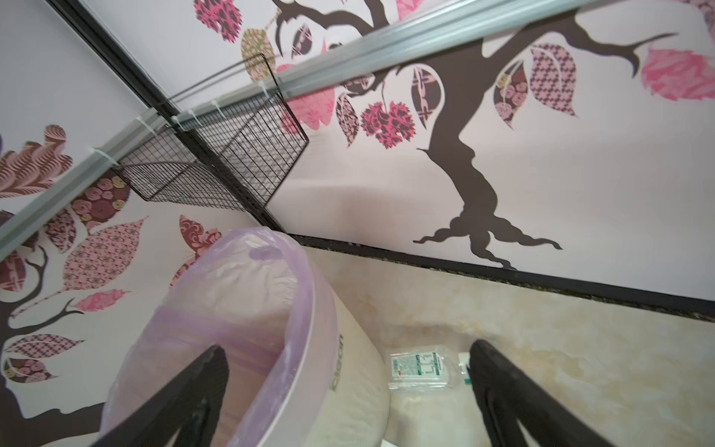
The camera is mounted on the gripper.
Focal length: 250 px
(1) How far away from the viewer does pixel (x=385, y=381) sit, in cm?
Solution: About 40.1 centimetres.
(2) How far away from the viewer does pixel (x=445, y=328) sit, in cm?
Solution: About 45.2 centimetres.
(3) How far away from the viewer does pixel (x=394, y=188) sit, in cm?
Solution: About 48.1 centimetres.
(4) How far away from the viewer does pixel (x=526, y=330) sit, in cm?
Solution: About 40.3 centimetres.
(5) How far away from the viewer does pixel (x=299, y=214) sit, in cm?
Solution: About 70.5 centimetres.
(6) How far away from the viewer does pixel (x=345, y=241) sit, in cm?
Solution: About 71.0 centimetres.
